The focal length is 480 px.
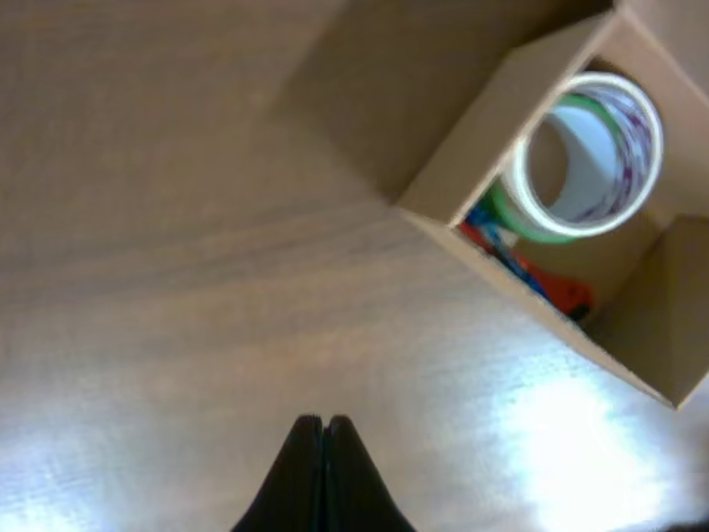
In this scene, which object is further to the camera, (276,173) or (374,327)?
(374,327)

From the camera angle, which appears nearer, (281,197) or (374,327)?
(281,197)

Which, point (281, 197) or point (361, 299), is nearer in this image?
point (281, 197)

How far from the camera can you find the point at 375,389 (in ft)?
1.21

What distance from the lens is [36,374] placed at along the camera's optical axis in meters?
0.32

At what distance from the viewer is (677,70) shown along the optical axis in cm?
25.1

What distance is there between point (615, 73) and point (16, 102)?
1.156 feet

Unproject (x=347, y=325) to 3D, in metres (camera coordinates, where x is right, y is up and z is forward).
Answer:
(-0.005, -0.044, 0.352)

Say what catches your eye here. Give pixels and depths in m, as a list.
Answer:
- container (457,175): 0.276 m
- roll (590,155): 0.331 m

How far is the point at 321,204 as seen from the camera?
0.33 m

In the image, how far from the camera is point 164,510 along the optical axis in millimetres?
357

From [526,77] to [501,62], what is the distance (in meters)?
0.06

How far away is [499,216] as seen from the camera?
0.33 m

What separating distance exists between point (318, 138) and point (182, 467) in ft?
0.86

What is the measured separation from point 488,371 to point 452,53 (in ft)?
0.78

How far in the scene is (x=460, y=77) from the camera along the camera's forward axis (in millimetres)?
330

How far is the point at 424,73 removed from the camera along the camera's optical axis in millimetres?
324

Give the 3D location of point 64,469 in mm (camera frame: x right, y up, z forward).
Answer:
(-211, -148, 335)
